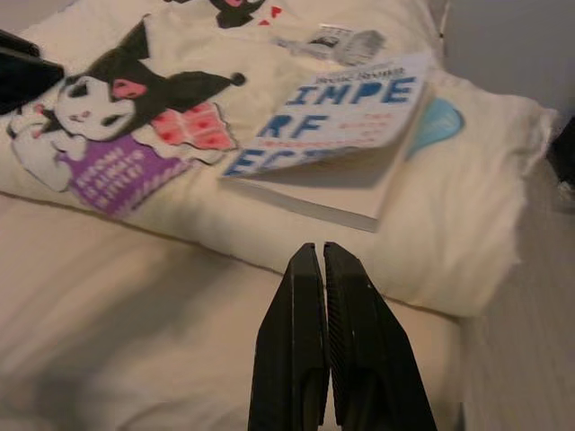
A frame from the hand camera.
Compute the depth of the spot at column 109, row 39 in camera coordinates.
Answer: About 45.7 cm from the camera.
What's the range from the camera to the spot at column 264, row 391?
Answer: It's 6.5 cm away.
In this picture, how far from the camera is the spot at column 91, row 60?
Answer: The camera is 43.6 cm from the spot at column 91, row 60.
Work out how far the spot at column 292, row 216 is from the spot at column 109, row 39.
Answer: I'd say 35.4 cm.
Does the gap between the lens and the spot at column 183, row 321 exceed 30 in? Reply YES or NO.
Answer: NO
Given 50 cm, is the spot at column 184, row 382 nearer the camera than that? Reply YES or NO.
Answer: YES
